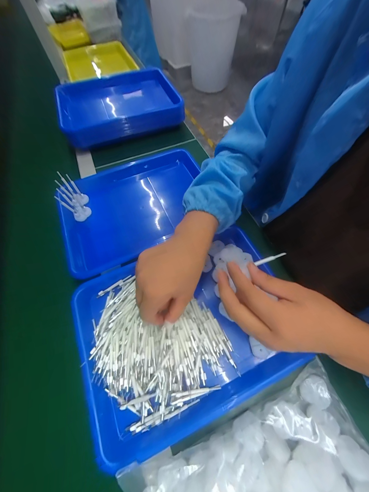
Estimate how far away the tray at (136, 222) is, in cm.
41.8
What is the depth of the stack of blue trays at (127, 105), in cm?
54.6
